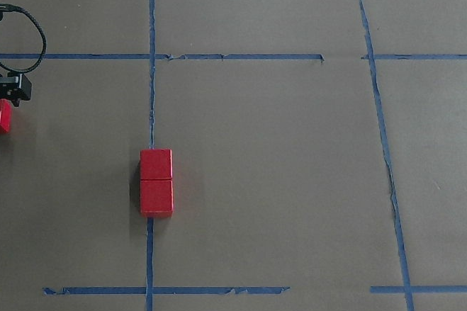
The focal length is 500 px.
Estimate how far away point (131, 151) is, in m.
0.832
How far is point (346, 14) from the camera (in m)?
0.934
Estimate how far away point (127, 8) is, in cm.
93.4
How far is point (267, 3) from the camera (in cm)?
94.0
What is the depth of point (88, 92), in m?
0.871
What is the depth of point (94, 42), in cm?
90.5
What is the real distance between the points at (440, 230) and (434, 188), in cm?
6.9
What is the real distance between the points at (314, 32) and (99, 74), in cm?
40.6
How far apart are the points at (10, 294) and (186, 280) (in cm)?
26.9
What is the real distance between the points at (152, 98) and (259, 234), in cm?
29.1
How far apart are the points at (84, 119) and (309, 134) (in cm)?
38.7
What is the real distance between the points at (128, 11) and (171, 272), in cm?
47.5
